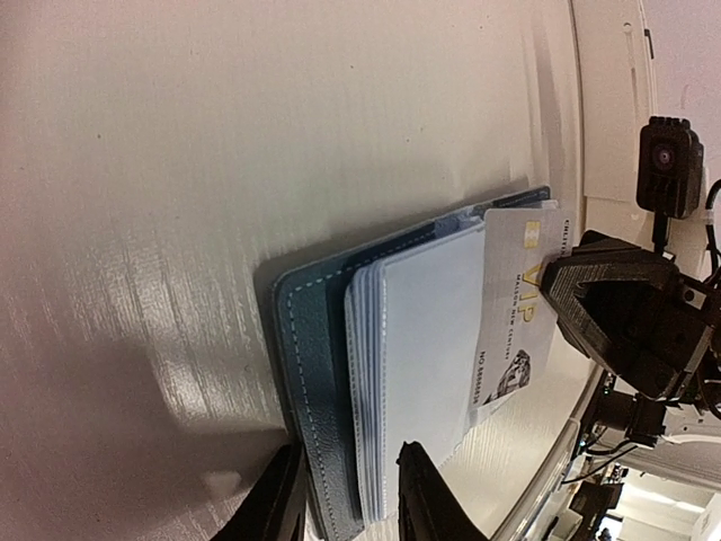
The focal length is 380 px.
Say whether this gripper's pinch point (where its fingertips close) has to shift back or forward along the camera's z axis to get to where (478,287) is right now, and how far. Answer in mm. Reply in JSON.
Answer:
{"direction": "forward", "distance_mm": 37}

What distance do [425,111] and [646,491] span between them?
18.623 feet

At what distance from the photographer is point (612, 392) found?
0.50 meters

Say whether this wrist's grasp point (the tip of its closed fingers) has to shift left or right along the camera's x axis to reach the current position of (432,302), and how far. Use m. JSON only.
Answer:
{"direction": "right", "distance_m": 0.024}

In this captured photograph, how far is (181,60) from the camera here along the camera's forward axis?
2.40 inches

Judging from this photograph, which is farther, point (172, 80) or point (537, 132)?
point (537, 132)

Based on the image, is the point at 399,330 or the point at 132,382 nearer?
the point at 132,382

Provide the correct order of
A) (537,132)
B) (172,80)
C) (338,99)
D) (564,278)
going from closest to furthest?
(172,80) < (338,99) < (564,278) < (537,132)

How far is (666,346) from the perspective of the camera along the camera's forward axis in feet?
0.49

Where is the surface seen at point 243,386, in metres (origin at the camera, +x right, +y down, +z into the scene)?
(-0.024, 0.028, 0.082)

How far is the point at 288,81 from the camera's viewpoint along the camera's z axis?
0.08 meters

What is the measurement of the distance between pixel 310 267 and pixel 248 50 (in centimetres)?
5.0

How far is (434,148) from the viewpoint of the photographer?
0.390 ft

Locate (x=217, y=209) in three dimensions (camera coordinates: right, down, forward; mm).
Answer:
(-26, -11, 72)

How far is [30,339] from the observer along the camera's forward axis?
49mm

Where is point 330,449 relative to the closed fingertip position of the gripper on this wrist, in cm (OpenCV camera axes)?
(-0.5, -0.2, 0.5)

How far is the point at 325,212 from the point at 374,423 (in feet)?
0.20

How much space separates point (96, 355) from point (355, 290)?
0.190ft

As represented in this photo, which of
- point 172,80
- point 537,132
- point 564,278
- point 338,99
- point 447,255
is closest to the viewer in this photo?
point 172,80

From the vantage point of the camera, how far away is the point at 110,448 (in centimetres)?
6.1

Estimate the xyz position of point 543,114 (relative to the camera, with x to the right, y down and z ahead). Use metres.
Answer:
(0.111, -0.085, 0.190)

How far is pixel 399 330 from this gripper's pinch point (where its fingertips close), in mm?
38

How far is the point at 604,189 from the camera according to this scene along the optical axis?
26.1cm

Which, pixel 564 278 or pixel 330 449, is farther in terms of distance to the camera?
pixel 564 278

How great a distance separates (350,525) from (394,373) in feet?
0.20

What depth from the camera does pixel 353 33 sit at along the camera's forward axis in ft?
0.29

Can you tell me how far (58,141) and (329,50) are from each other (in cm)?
6.5
